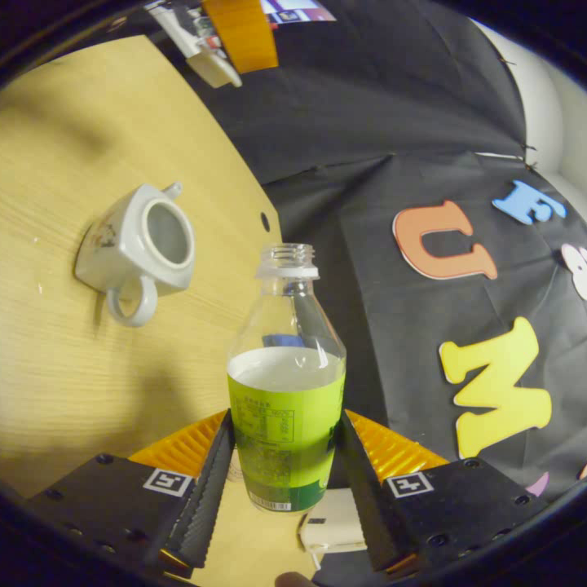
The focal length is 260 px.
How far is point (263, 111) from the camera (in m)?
0.643
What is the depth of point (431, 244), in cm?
66.6
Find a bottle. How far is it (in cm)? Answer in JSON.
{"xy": [286, 355], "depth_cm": 10.6}
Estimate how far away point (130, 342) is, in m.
0.172
